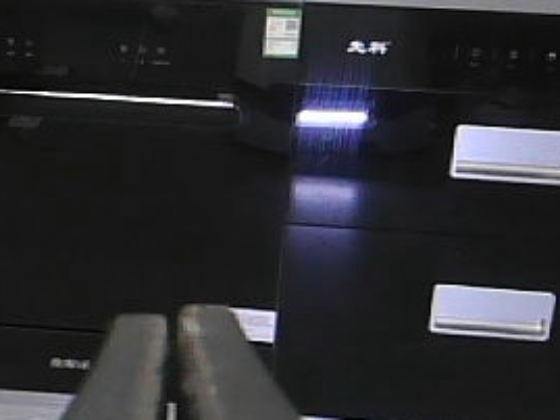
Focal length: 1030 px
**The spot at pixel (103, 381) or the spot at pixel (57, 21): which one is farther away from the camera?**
The spot at pixel (57, 21).

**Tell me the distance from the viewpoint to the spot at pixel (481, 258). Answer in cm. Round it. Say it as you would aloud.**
One hundred forty-four centimetres.

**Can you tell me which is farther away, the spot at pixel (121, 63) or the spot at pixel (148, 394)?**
The spot at pixel (121, 63).

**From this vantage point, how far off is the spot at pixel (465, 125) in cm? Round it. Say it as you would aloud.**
One hundred thirty-six centimetres.

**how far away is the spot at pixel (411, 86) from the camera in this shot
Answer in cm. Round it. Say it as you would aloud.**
One hundred thirty-two centimetres.

